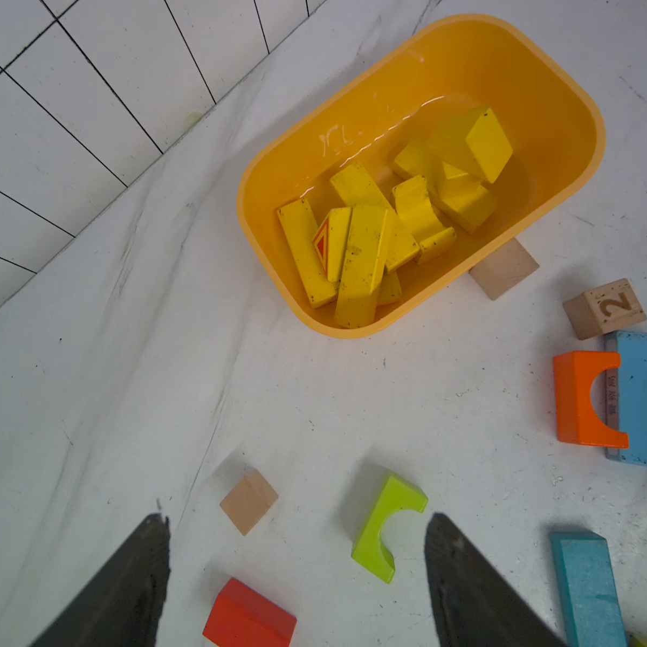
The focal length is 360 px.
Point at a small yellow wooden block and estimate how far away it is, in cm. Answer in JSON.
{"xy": [469, 142], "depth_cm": 24.9}
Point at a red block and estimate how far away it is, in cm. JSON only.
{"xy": [249, 621], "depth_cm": 25.5}
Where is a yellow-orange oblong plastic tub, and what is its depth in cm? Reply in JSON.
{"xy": [469, 63], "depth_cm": 30.4}
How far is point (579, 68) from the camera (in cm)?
31.6
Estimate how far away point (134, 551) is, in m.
0.079
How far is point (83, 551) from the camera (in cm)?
31.6
